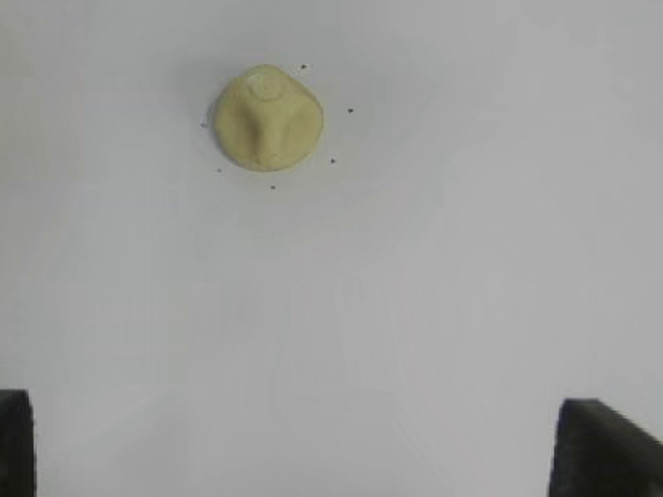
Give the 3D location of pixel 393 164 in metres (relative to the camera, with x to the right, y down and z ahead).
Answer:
(0.035, -0.048, 0.465)

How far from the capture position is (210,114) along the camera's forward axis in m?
0.48

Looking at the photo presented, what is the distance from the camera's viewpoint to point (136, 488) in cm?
39.6

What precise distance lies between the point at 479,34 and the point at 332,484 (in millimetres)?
280

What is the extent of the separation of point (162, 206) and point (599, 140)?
249mm

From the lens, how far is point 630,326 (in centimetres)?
42.5

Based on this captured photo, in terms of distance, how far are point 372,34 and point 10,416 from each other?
1.411ft

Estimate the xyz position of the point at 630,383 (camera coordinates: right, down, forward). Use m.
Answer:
(0.147, 0.067, 0.414)

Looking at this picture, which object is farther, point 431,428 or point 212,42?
point 212,42

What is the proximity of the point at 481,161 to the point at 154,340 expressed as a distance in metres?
0.21

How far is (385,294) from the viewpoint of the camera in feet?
1.42

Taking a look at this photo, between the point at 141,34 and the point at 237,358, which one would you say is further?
the point at 141,34

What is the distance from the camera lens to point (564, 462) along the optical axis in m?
0.12

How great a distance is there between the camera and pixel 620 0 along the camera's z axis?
1.674 feet

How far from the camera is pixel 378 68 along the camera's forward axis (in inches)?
19.40

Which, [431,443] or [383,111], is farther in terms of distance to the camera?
[383,111]

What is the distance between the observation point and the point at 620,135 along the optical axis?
0.47 meters

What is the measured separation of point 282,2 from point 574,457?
1.459 feet

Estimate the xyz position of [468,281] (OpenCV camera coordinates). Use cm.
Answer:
(7.2, 1.7, 43.6)

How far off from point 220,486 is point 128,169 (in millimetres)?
187

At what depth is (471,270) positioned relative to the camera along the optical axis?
17.28 inches
